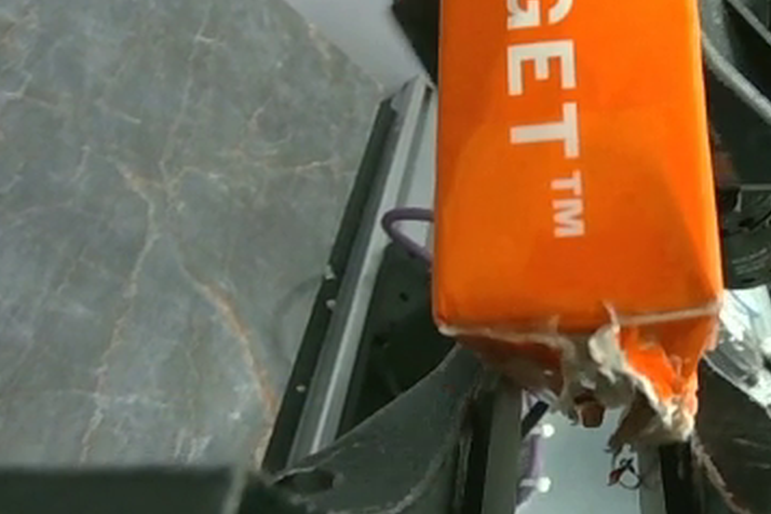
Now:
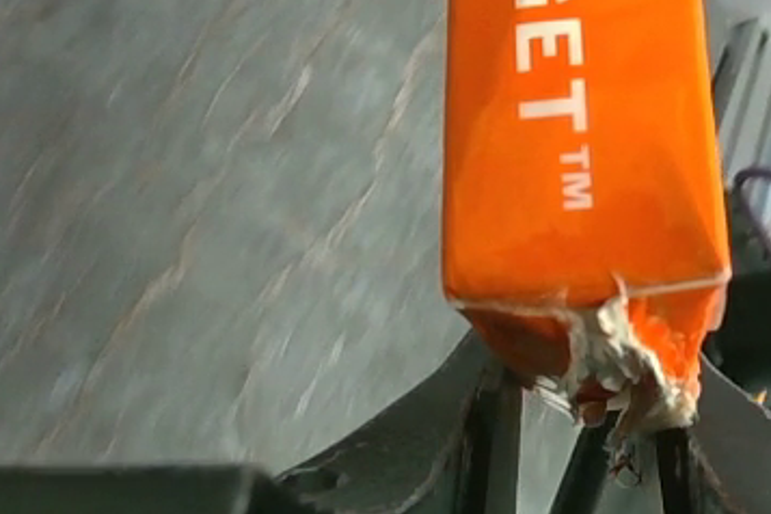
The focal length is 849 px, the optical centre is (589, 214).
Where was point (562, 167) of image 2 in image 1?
moved
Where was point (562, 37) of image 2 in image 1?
moved
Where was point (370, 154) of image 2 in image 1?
out of view
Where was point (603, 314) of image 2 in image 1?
moved
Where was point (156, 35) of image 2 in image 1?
out of view
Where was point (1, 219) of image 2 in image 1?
out of view
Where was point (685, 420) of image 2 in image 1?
on the gripper
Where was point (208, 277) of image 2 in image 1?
out of view
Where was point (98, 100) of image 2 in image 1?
out of view
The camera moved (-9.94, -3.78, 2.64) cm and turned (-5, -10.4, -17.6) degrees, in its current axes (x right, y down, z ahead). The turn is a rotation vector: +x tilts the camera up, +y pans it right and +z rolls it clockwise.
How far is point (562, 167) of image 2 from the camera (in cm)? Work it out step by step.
Same point in image 1: it moved, so can't triangulate
Estimated depth: about 7.3 cm
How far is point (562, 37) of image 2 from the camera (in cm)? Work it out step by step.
Same point in image 1: it moved, so can't triangulate
Estimated depth: about 7.6 cm
